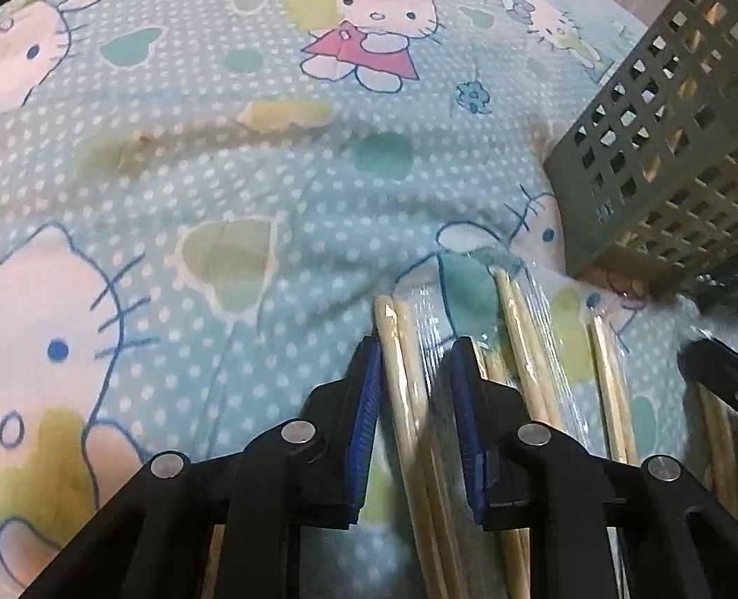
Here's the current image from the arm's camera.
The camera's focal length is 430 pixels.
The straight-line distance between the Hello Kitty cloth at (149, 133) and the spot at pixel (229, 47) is 2.2 inches.
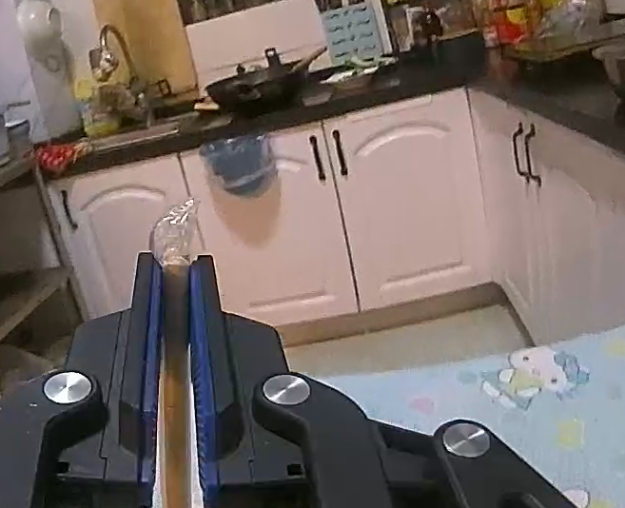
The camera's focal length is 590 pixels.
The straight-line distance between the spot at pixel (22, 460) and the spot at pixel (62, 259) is 69.2 inches.
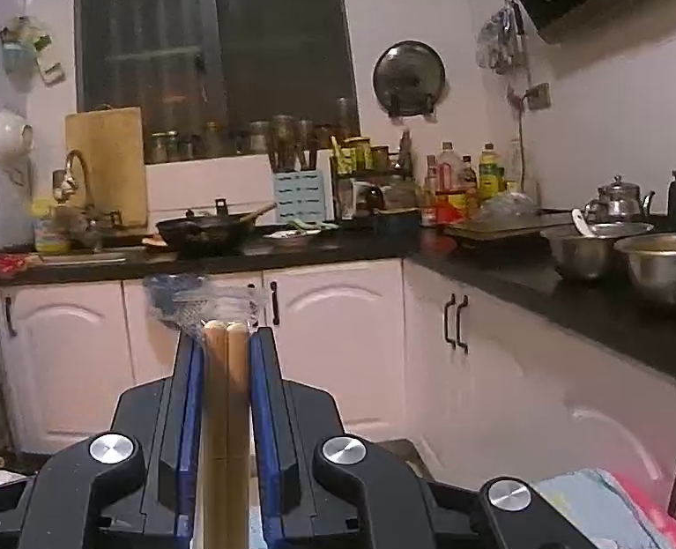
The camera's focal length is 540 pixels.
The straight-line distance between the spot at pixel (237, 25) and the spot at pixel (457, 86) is 37.4 inches.
